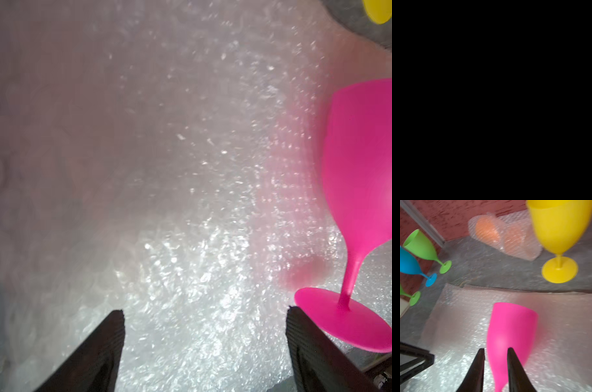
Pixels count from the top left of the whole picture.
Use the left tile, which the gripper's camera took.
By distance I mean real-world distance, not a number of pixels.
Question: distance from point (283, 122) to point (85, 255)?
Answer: 15.5 centimetres

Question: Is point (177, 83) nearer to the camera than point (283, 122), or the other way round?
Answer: point (177, 83)

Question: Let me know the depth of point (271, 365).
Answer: 20.5 centimetres

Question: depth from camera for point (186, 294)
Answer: 15.5 centimetres

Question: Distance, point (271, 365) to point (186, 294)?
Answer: 12.5 centimetres

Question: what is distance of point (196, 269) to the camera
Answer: 15.3 centimetres

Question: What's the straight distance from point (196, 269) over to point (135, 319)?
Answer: 5.0 centimetres

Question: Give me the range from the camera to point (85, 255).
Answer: 13.9 centimetres

